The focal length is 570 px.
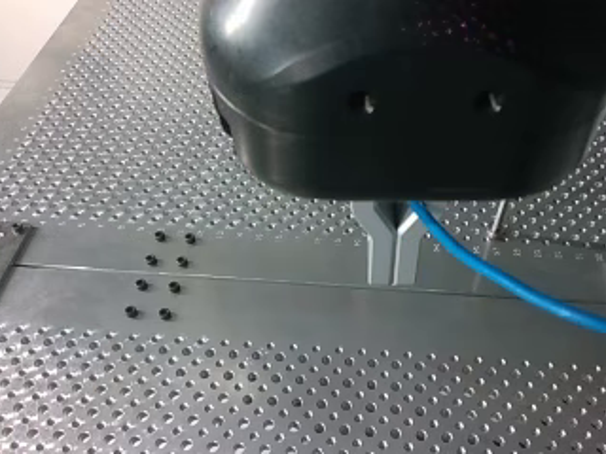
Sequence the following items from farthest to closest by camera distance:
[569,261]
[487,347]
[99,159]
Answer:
[99,159]
[569,261]
[487,347]

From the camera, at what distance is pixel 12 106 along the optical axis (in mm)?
741

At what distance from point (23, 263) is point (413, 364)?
1.245 ft

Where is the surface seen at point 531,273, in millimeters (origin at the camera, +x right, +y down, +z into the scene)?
(221, 45, 541)

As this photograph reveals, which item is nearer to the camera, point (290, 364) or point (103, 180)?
point (290, 364)

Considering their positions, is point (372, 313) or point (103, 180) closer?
point (372, 313)

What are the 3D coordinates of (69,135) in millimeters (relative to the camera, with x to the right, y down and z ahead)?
(-272, -107, 704)

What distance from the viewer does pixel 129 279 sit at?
557 millimetres

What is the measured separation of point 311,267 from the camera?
1.828 feet

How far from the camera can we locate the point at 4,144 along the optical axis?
0.694 m

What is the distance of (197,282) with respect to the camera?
550mm

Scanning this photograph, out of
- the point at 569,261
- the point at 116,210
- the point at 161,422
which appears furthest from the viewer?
the point at 116,210

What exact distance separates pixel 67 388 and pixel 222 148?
1.026 feet

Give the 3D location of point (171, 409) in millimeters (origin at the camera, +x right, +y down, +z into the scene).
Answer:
(-105, 146, 466)

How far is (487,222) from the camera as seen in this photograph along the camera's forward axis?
0.587 meters

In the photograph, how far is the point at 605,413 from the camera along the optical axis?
445 millimetres

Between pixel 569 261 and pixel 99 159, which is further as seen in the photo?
pixel 99 159

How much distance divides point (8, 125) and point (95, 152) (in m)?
0.122

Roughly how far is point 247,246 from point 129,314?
126 mm

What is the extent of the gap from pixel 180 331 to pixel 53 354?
4.13 inches

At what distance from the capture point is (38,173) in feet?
2.168

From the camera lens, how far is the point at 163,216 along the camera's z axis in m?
0.610

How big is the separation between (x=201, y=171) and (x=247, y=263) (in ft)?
0.480
